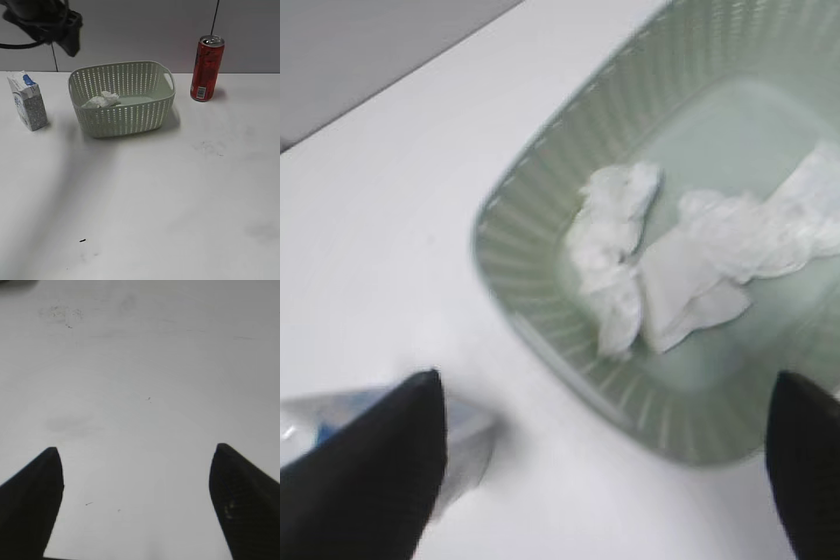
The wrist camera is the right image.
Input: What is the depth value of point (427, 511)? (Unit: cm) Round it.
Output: about 11 cm
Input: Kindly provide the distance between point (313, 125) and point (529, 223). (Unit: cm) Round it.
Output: about 15 cm
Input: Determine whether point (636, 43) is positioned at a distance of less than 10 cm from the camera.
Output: no
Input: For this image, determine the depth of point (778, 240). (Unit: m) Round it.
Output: about 0.30 m
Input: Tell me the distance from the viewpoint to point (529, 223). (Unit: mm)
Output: about 282 mm
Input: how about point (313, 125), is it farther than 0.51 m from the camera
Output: no
